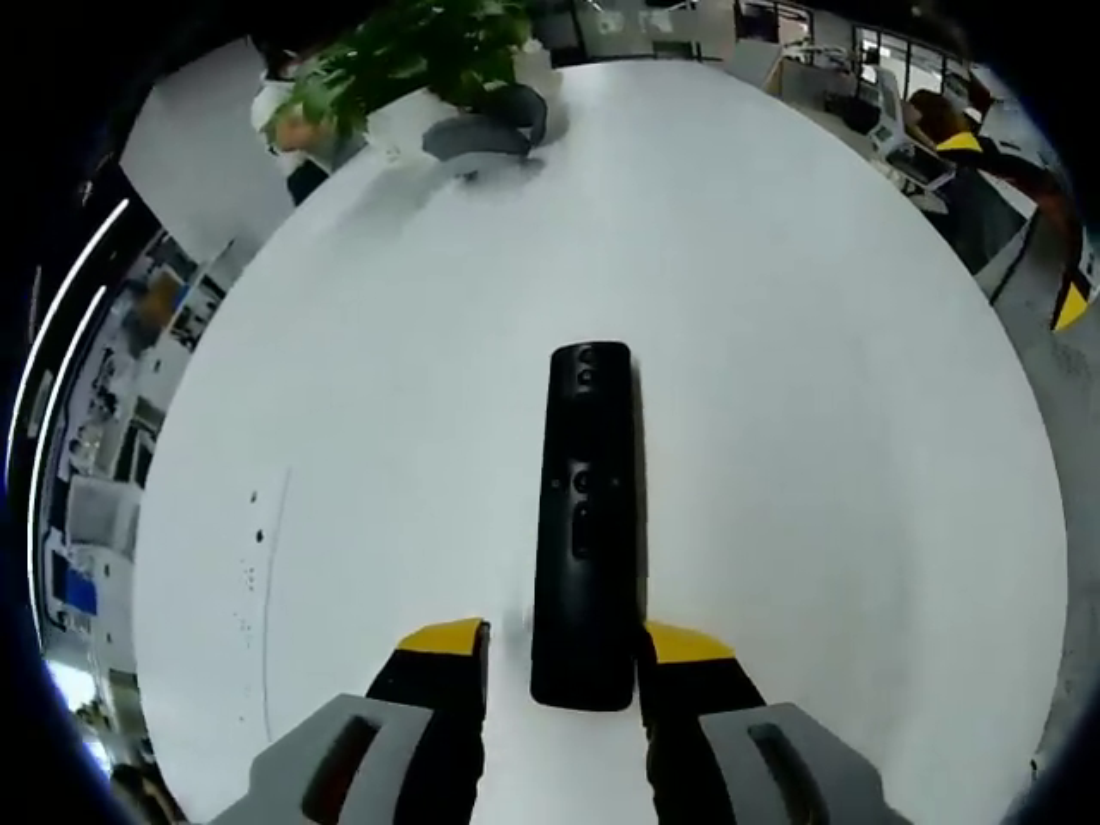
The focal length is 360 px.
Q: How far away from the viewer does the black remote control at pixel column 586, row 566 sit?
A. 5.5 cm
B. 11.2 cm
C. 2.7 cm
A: B.
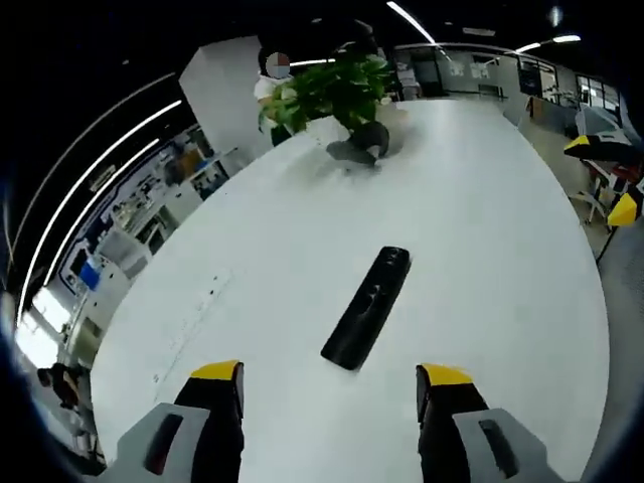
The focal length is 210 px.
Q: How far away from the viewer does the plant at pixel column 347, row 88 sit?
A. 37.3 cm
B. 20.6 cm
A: A.
